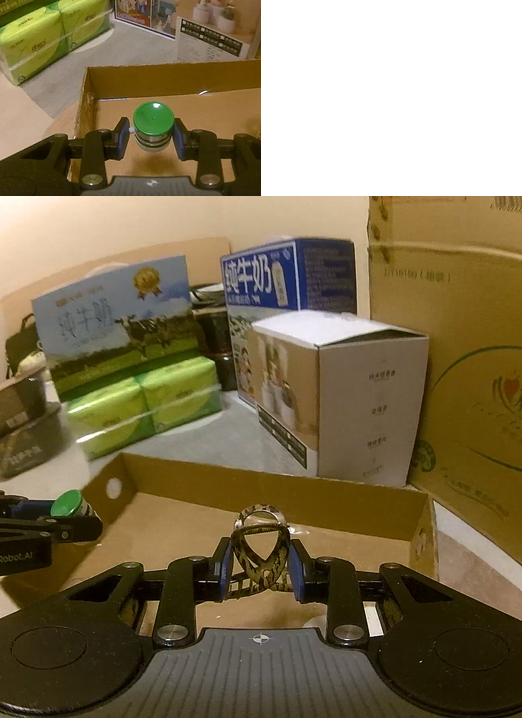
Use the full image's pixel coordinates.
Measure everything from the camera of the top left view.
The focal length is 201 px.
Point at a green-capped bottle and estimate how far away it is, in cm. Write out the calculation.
Position in the image: (153, 121)
Edges: (153, 101), (153, 151)
Apparent size = 151 - 101 = 50 px
Actual size: about 3.7 cm
Distance from the camera = focal length * actual size / apparent size = 201 * 3.7 / 50 = 14.9 cm
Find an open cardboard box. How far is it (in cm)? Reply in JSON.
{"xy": [211, 69], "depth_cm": 27.7}
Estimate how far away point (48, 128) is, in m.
0.24
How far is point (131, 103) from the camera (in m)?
0.29
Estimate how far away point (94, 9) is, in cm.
39.6
